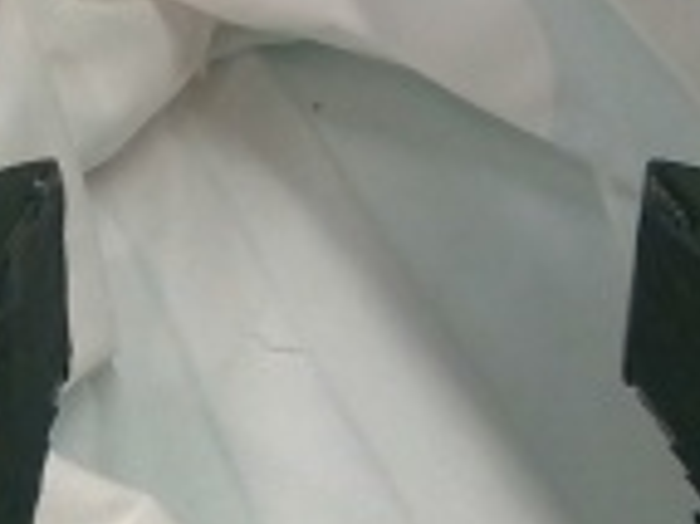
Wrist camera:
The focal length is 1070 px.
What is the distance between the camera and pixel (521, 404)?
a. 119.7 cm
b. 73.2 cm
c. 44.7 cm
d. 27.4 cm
d
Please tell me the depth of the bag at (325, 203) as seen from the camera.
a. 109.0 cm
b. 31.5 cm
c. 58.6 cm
b
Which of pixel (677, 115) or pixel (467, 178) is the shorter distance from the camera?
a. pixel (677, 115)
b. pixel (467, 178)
a
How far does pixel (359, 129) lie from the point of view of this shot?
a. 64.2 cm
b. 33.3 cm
b
